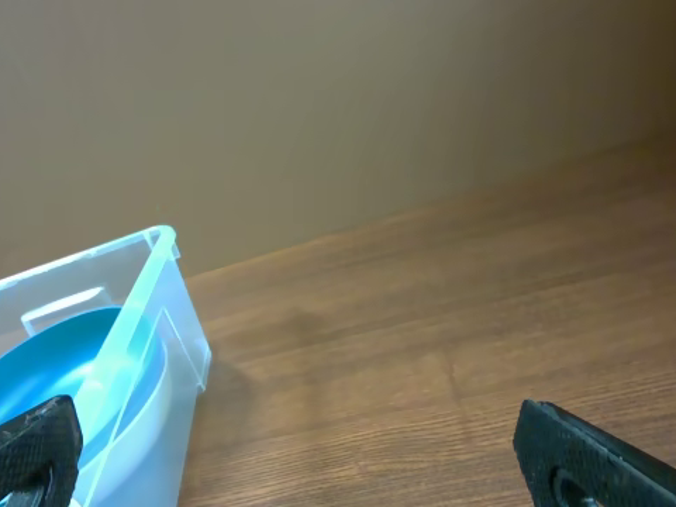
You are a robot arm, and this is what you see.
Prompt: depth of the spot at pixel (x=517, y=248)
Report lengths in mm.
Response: 474

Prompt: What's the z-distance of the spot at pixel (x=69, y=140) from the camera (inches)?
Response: 21.4

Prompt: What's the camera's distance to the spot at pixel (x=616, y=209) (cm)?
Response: 48.6

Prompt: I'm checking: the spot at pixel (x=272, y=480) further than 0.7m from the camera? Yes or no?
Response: no

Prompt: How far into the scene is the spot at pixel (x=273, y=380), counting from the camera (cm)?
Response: 40.0

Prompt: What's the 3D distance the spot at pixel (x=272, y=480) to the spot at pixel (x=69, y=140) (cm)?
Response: 47.5

